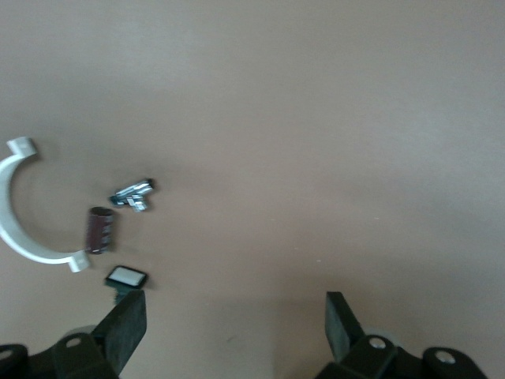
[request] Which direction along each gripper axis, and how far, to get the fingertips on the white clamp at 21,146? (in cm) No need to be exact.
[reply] left by 30 cm, up by 10 cm and forward by 25 cm
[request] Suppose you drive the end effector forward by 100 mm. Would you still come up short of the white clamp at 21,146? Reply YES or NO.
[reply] YES
